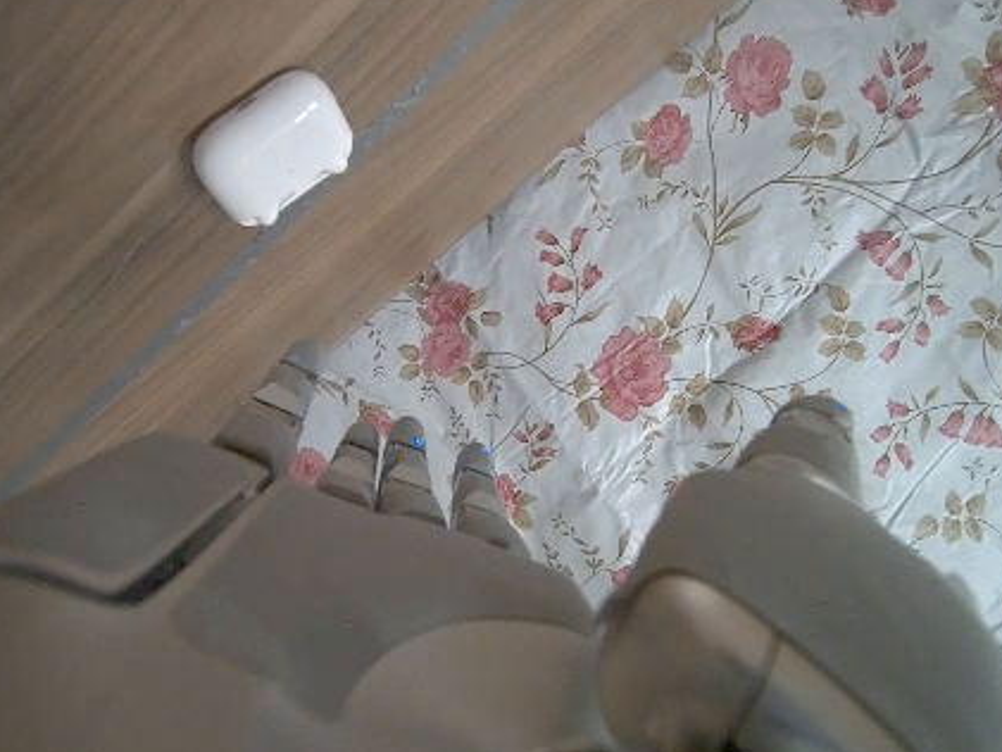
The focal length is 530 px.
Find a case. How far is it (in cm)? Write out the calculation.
Position in the image: (272, 143)
Endpoints: (209, 196), (336, 100)
Span in pixels = √((336 − 209)² + (196 − 100)²) = 159 px
True span ≈ 6.0 cm
Distance from the camera = focal length × true span / span in pixels = 530 × 6.0 / 159 = 20.0 cm
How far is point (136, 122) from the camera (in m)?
0.18
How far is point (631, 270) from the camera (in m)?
0.53
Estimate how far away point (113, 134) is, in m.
0.17
